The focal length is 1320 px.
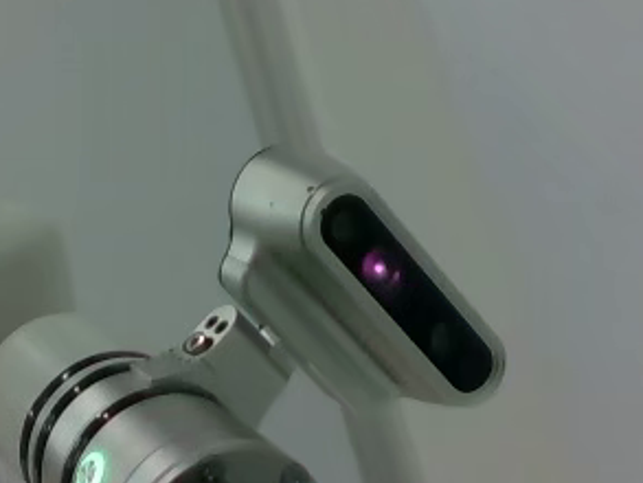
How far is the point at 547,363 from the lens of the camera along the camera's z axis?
90.0cm

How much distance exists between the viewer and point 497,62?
85.8 centimetres

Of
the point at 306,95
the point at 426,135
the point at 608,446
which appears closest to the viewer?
the point at 608,446

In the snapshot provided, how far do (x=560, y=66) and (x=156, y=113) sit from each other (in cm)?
68.4

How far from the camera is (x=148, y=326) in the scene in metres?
1.39

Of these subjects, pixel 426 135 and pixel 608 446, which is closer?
pixel 608 446

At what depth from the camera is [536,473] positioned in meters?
0.96

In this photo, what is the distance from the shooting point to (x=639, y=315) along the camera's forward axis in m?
0.77

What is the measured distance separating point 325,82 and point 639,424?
479 millimetres

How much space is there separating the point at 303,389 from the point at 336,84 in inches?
14.97

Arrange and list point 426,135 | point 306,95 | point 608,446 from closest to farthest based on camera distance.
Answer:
point 608,446 < point 426,135 < point 306,95

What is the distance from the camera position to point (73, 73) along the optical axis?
4.614 feet

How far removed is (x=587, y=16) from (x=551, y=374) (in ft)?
0.85

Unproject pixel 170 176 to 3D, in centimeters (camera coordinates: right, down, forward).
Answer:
(-15.9, -6.8, 139.0)

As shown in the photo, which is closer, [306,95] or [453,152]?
[453,152]

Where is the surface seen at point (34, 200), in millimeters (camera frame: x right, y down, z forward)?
(-307, -44, 1406)

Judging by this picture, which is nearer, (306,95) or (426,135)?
(426,135)

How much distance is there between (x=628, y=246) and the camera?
764 millimetres

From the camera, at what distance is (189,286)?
1385mm

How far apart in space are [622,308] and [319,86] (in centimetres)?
47.3

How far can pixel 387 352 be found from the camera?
38.6 centimetres

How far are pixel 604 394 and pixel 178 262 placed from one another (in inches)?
25.33

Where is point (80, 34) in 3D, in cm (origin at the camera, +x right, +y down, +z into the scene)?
(-25.6, -22.0, 140.7)
